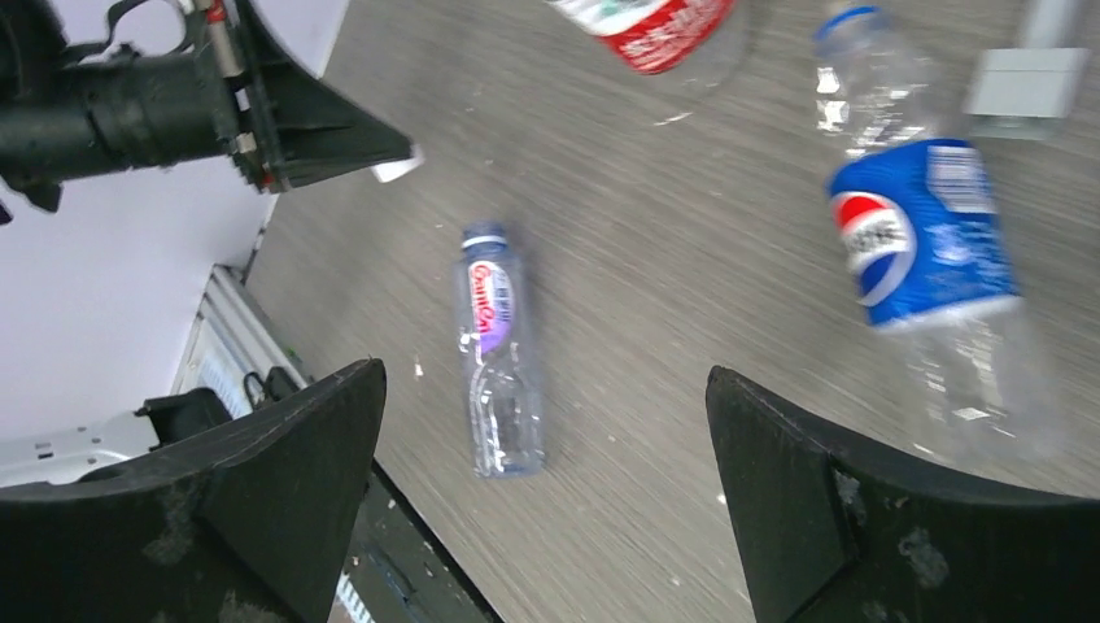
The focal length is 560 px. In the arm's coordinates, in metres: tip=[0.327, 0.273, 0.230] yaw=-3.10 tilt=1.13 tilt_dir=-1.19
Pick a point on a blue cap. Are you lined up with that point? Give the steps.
Blue cap: pixel (483, 232)
Where the gripper would land if it went straight down: (764, 385)
Error right in the image ~ -0.183 m
Error up in the image ~ 0.111 m
Image right, in the arm's axes = (cos(yaw), sin(yaw)) = (cos(-3.10), sin(-3.10)) = (-0.999, -0.042)
Image up, in the arm's axes = (-sin(yaw), cos(yaw)) = (0.042, -0.999)
Move = error right * image right + error up * image up = -0.183 * (-0.999, -0.042) + 0.111 * (0.042, -0.999) = (0.187, -0.103) m
Goal = tip + move = (0.327, 0.273) + (0.187, -0.103) = (0.514, 0.170) m
Distance to move = sqrt(0.187**2 + (-0.103)**2) = 0.213 m
Lined up (within 0.02 m)? 0.213 >= 0.02, so no
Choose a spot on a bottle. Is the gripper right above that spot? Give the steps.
Bottle: pixel (494, 314)
Where the gripper would land if it went straight down: (764, 385)
Error right in the image ~ -0.163 m
Error up in the image ~ 0.048 m
Image right, in the arm's axes = (cos(yaw), sin(yaw)) = (cos(-3.10), sin(-3.10)) = (-0.999, -0.042)
Image up, in the arm's axes = (-sin(yaw), cos(yaw)) = (0.042, -0.999)
Move = error right * image right + error up * image up = -0.163 * (-0.999, -0.042) + 0.048 * (0.042, -0.999) = (0.165, -0.041) m
Goal = tip + move = (0.327, 0.273) + (0.165, -0.041) = (0.492, 0.232) m
Distance to move = sqrt(0.165**2 + (-0.041)**2) = 0.170 m
Lined up (within 0.02 m)? 0.170 >= 0.02, so no
